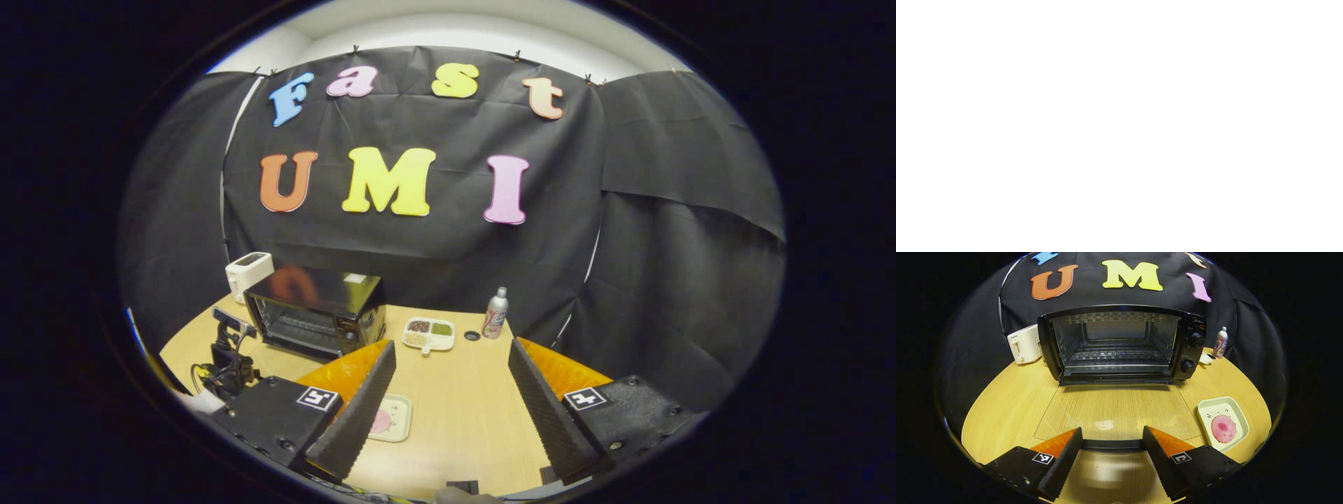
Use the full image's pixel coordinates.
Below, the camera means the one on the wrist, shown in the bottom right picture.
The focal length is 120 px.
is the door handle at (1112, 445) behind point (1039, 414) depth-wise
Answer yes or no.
No
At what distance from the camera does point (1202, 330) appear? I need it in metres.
0.164 metres
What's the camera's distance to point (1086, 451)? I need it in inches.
5.3 inches
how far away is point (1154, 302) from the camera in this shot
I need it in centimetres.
46.4 centimetres
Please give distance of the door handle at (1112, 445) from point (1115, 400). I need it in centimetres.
10.3 centimetres
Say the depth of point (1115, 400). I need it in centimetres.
22.3 centimetres
